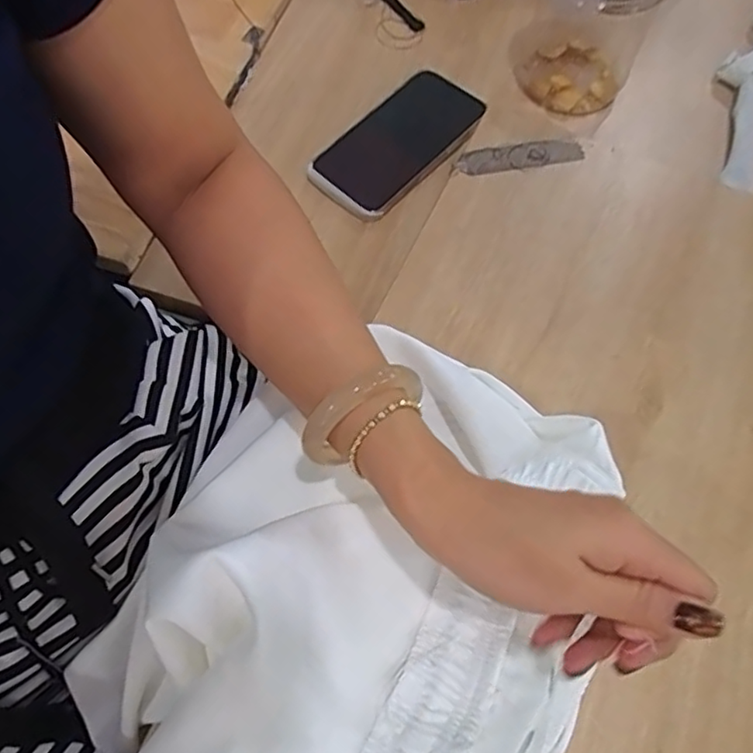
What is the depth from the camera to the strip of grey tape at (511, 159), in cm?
48.1
